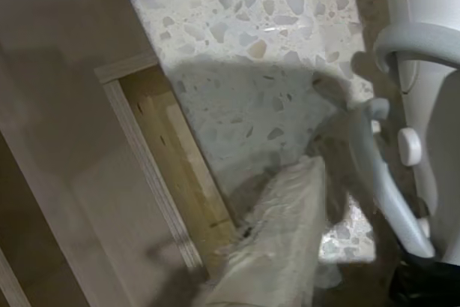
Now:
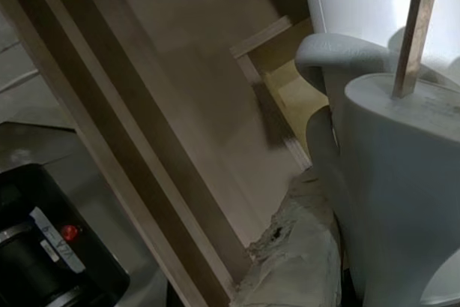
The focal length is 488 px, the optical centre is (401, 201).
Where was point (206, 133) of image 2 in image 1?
[47, 169]
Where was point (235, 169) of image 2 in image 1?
[81, 219]
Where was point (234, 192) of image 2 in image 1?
[76, 247]
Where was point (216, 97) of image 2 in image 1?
[66, 126]
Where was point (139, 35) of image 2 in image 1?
out of view
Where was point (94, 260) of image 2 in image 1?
out of view
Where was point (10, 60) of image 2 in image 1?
out of view
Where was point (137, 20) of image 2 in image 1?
out of view
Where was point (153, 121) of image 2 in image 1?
out of view
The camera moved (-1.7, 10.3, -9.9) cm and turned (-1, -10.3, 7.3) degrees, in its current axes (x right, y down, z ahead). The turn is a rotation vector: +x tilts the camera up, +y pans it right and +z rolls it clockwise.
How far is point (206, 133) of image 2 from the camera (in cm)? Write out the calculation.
In image 1: (47, 169)
Lens distortion: small
Without the rotation = (47, 169) rotated by (1, 10.3, -7.3) degrees = (165, 200)
Disparity in y = 200 - 133 = 67 px
Pixels from centre = 200 - 201 = -1 px
Depth = (focal length * move down - pixels from centre * move ahead) / disparity = (488 * 10.3 - (-1) * (-9.9)) / 67 = (5026.4 - 9.9) / 67 = 5016.5 / 67 = 74.9 cm
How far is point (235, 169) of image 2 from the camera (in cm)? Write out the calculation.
In image 1: (81, 219)
Lens distortion: small
Without the rotation = (81, 219) rotated by (1, 10.3, -7.3) degrees = (198, 241)
Disparity in y = 241 - 169 = 72 px
Pixels from centre = 241 - 201 = 40 px
Depth = (focal length * move down - pixels from centre * move ahead) / disparity = (488 * 10.3 - 40 * (-9.9)) / 72 = (5026.4 - (-396)) / 72 = 5422.4 / 72 = 75.3 cm
